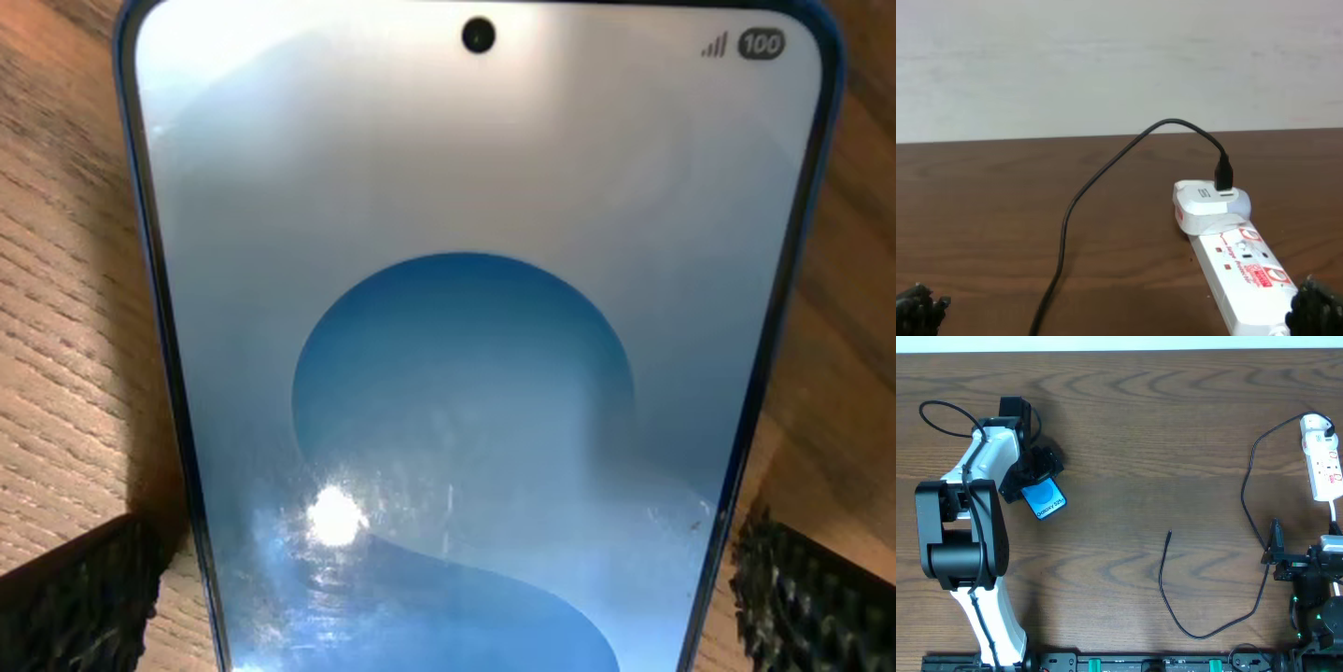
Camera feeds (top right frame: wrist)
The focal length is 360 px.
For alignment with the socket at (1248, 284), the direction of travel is right.
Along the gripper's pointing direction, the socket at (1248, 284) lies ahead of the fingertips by 0.158 meters.
